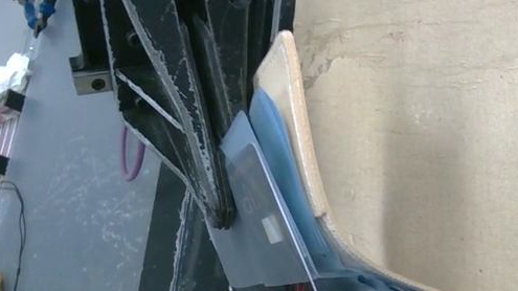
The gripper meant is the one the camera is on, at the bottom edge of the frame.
Q: What's the distance to the grey card at <263, 222> from the camera position?
A: 147 mm
